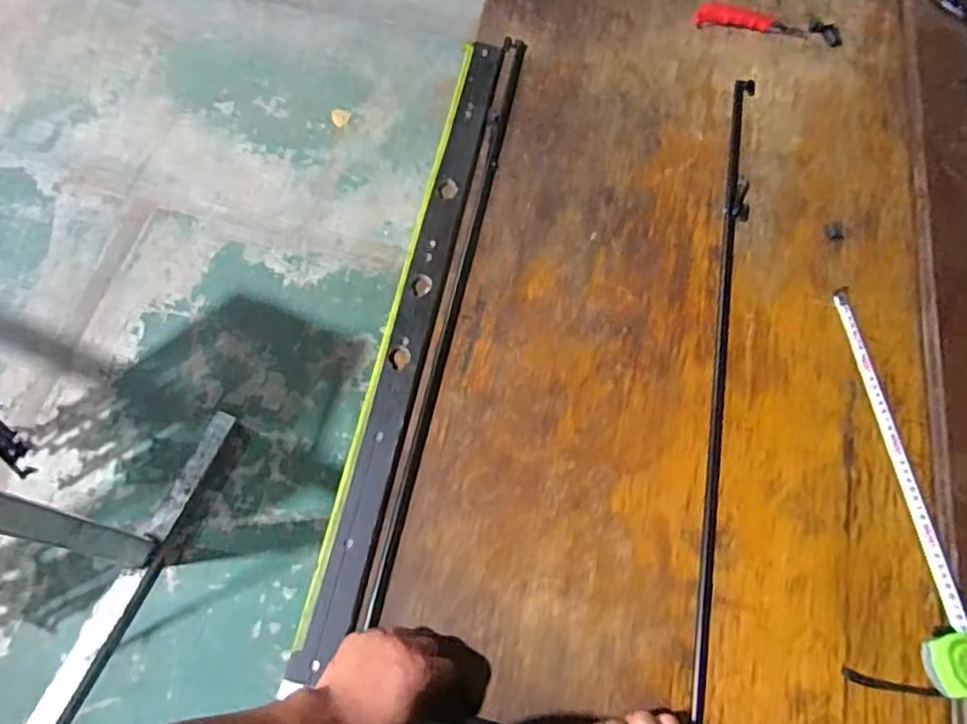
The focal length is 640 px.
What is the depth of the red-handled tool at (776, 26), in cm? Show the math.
Edge pixels: (694, 14), (840, 35)
Actual size across the view: about 22.6 cm
Size in the image = sqrt((840 - 694)^2 + (35 - 14)^2) = 148 px
Depth = focal length * actual size / size in the image = 640 * 22.6 / 148 = 97.7 cm
